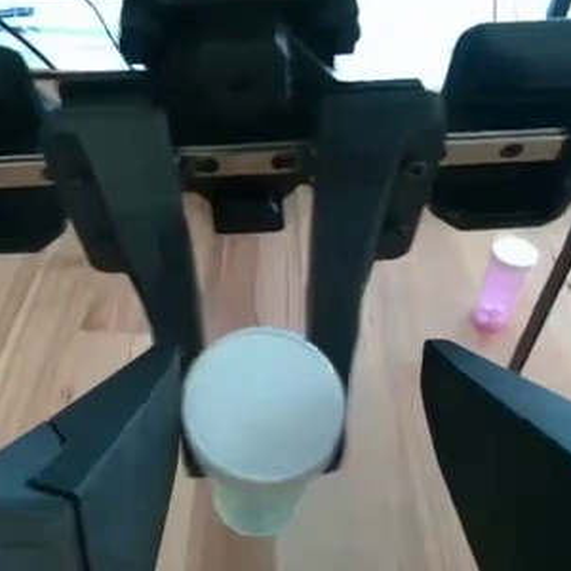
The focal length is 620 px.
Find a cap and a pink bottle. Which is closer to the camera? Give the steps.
Cap: pixel (261, 400), depth ≈ 9.8 cm
Pink bottle: pixel (509, 282), depth ≈ 37.7 cm
Depths: 9.8 < 37.7
Closer: cap
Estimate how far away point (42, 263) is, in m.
0.442
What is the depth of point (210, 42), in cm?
14.6
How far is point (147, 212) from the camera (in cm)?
13.5
